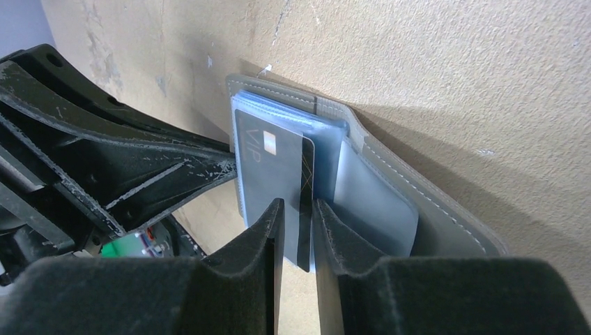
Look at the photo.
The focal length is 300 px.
If this photo were mirrored side-to-side, on which side of centre would the grey card holder located at <452, 233> be: left or right?
left
Measuring x from the photo's centre, increasing to the right, is the grey card holder located at <452, 233>'s horizontal error positive or negative?
positive
